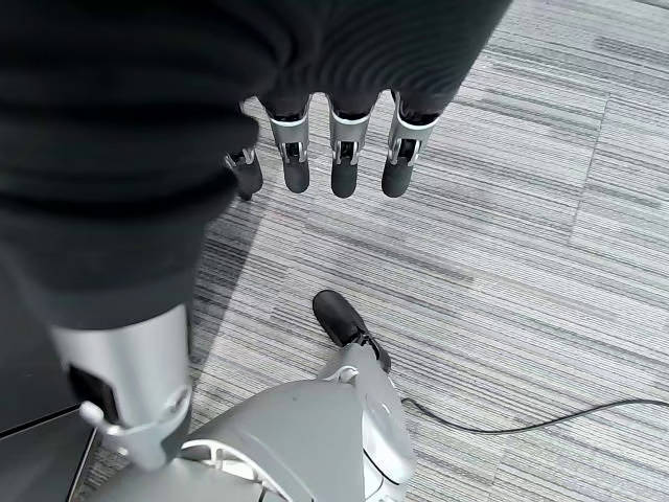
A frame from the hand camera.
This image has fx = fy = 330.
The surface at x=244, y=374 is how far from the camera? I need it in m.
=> 0.583 metres
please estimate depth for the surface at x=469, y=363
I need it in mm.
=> 546 millimetres
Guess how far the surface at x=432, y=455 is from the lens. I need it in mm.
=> 536 millimetres
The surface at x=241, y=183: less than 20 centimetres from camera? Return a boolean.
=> true
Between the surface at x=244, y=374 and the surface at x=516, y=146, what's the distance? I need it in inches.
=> 24.5 inches
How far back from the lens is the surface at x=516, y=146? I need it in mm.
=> 577 millimetres
